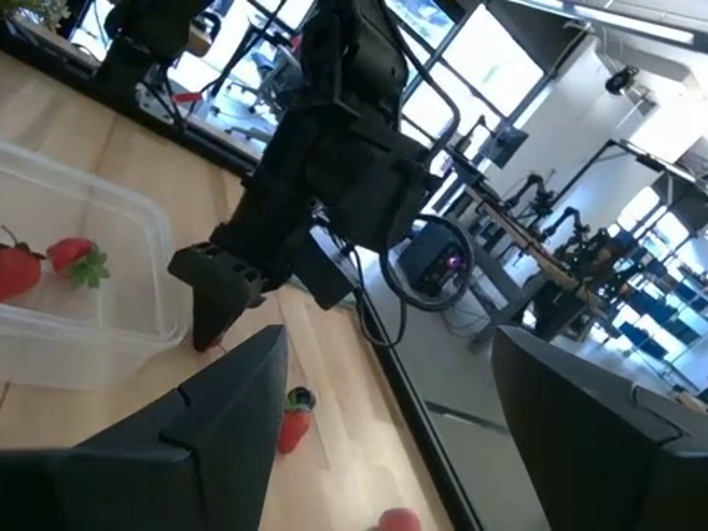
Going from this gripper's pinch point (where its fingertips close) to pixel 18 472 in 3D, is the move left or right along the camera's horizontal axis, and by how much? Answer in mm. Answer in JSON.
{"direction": "left", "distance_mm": 35}

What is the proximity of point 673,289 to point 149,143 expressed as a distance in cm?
482.8

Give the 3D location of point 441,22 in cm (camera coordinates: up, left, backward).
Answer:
(206.6, -74.8, -407.7)

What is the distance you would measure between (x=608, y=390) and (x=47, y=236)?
0.41 meters

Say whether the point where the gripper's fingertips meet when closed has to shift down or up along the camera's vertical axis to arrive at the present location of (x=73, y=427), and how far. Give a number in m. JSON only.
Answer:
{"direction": "down", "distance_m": 0.076}

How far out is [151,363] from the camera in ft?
1.18

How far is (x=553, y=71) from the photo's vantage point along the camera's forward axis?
4389 millimetres

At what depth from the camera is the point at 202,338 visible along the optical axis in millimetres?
390

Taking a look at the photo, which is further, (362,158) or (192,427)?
(362,158)

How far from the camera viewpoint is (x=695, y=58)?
139.73 inches

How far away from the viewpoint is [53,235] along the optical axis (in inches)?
14.74

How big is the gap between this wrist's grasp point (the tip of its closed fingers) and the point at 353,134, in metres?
0.22

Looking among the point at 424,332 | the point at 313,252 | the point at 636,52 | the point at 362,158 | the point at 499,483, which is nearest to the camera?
the point at 362,158

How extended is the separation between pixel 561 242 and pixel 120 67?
3501 mm

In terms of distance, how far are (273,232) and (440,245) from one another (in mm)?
3188

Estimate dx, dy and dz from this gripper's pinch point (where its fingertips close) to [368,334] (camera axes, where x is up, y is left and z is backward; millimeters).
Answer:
(-71, -7, -524)

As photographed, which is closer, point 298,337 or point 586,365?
point 586,365

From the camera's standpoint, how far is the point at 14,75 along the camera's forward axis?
568 mm

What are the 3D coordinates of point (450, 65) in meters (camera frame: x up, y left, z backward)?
(1.797, -0.869, -4.312)

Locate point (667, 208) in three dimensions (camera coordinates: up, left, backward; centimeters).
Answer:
(52.6, -290.6, -440.6)

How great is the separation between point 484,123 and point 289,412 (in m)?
4.35

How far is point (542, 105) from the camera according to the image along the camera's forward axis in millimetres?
4377

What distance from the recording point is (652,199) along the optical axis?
437.2 centimetres

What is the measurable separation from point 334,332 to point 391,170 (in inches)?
13.16

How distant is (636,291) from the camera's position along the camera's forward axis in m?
4.35

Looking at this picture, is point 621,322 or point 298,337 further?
point 621,322

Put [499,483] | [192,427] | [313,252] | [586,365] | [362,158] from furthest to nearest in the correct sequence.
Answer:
[499,483]
[313,252]
[362,158]
[586,365]
[192,427]
